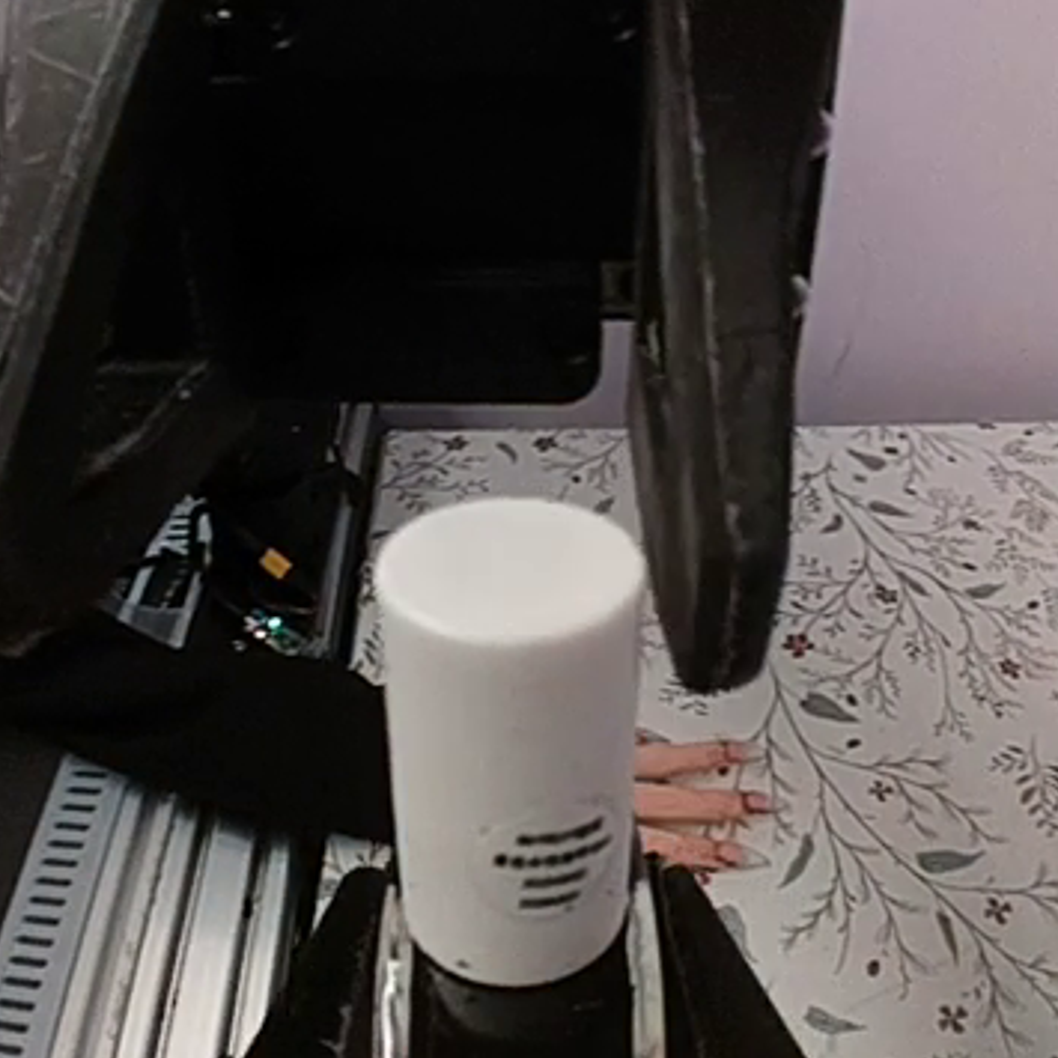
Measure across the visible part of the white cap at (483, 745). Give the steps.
True span ≈ 1.4 cm
Edge pixels: (391, 745), (633, 745)
Span in pixels = 633 - 391 = 242 px
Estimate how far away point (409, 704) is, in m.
0.054
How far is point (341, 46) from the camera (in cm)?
11.8
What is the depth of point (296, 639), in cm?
53.2
